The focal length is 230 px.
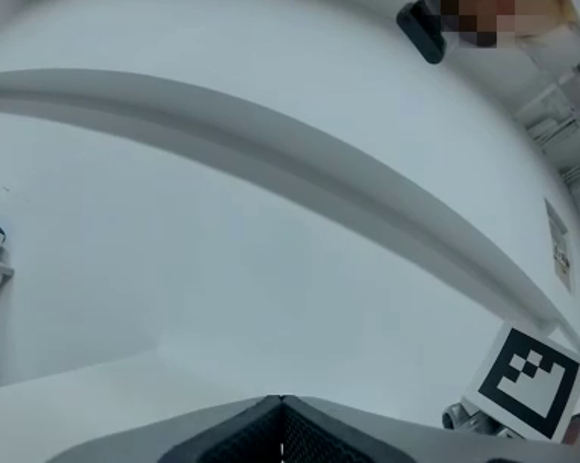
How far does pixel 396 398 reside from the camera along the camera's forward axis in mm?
563

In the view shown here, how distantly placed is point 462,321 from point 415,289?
0.896ft

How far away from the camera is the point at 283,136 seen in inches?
28.22

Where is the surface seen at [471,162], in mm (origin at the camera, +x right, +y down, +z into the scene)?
(745, -319, 831)

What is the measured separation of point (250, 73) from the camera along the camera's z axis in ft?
2.309

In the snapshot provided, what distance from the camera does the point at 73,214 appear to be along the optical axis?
561 mm

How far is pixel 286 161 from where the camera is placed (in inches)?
30.73

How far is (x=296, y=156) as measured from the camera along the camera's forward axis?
2.542ft

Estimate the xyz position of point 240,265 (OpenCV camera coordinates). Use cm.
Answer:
(-13.9, 9.2, 61.8)

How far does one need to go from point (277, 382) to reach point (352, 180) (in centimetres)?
66.9

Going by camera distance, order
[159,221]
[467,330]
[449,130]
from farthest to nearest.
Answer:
1. [449,130]
2. [467,330]
3. [159,221]

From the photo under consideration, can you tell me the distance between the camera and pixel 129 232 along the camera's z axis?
583mm

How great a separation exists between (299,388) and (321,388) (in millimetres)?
68

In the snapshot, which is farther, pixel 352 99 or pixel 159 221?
pixel 352 99

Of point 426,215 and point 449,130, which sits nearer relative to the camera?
point 426,215

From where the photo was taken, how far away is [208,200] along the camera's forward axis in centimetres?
67.1

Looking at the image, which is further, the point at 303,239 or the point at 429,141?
the point at 429,141

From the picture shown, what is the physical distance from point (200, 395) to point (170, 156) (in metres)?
0.702

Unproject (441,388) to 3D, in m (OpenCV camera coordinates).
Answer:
(0.558, 0.527, 0.608)

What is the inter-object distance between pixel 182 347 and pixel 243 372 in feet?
0.573

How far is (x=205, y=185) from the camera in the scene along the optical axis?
27.10 inches

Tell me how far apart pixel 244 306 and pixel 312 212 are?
1.176ft

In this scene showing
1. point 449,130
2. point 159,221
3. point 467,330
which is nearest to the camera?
point 159,221
